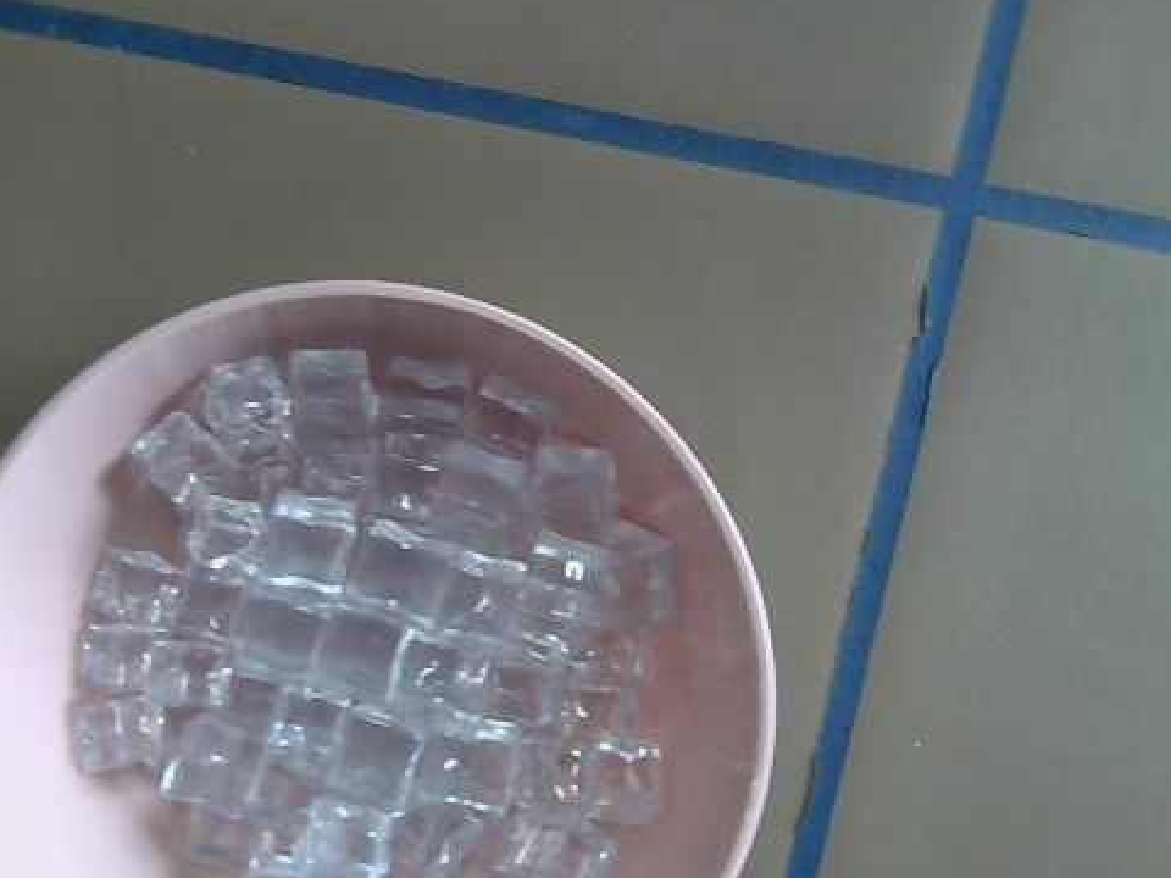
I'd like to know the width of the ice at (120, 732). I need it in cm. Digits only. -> 2.4
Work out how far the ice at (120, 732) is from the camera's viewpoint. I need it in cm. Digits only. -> 32.0
